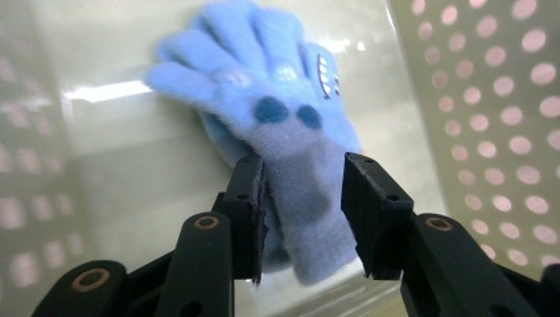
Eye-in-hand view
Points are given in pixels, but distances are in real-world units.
For the log: distance between pixel (502,210) and pixel (367,87)?
Around 4 in.
What's the spatial distance between pixel (414,31) and pixel (332,222)?
Around 5 in.
is the camera less than 6 in away from pixel (161,280)
Yes.
What distance is there between pixel (161,280) and pixel (476,69)?
Around 7 in.
Which one is deeper in the image, pixel (367,87) or pixel (476,69)?
Pixel (367,87).
